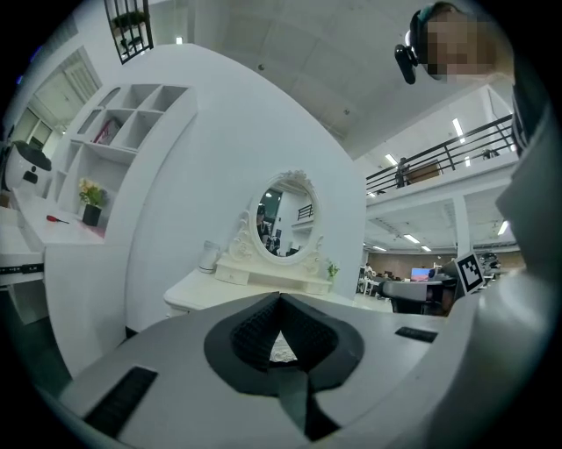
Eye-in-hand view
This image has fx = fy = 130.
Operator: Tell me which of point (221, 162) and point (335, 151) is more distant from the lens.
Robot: point (335, 151)
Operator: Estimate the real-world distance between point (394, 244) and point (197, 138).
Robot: about 7.86m
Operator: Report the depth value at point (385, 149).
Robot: about 3.92m
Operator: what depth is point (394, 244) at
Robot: about 5.31m
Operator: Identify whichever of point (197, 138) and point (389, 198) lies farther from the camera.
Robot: point (389, 198)
